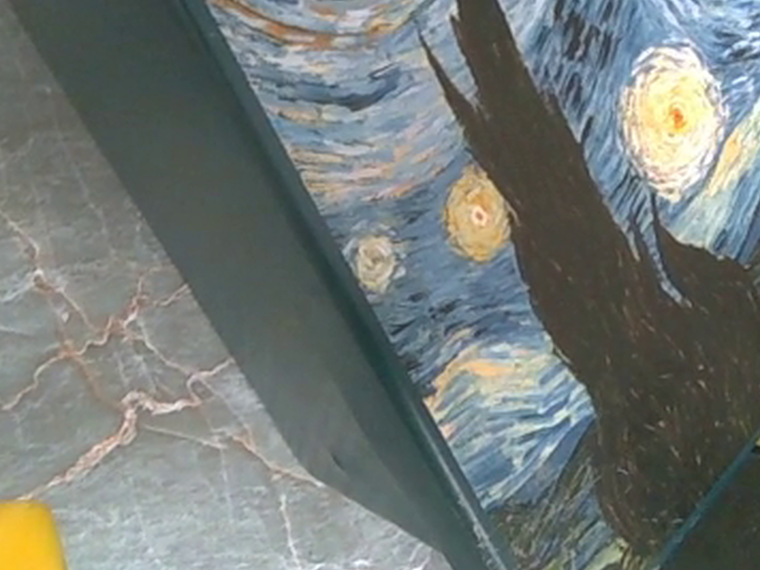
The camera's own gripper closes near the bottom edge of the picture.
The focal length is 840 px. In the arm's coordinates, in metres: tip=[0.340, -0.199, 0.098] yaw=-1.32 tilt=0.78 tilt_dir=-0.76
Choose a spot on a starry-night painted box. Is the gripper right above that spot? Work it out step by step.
Starry-night painted box: pixel (528, 65)
Where the gripper would land: (190, 394)
Error right in the picture ≈ 0.019 m
Error up in the picture ≈ 0.055 m
Picture right, in the arm's axes = (cos(yaw), sin(yaw)) = (cos(-1.32), sin(-1.32)) = (0.248, -0.969)
Picture up, in the arm's axes = (-sin(yaw), cos(yaw)) = (0.969, 0.248)
Move = error right × picture right + error up × picture up = 0.019 × (0.248, -0.969) + 0.055 × (0.969, 0.248) = (0.058, -0.005) m
Target = tip + move = (0.340, -0.199) + (0.058, -0.005) = (0.398, -0.204) m
Length of the move = √(0.058² + (-0.005)²) = 0.058 m
Lined up (within 0.02 m)? 0.058 ≥ 0.02, so no
